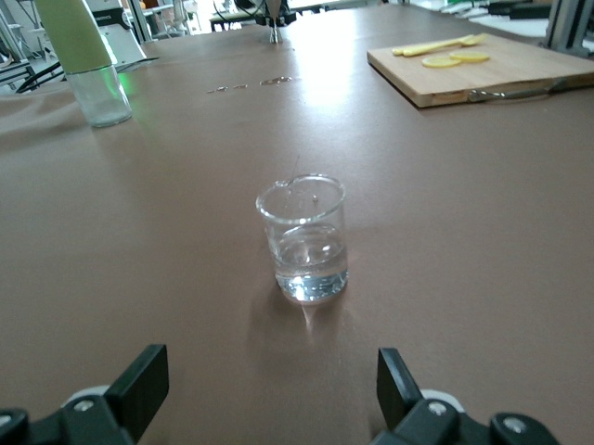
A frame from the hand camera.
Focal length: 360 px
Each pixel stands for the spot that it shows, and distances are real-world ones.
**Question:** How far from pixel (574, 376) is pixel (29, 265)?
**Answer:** My estimate is 353 millimetres.

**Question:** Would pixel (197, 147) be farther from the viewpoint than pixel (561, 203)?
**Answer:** Yes

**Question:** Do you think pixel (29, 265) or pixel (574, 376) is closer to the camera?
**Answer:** That's pixel (574, 376).

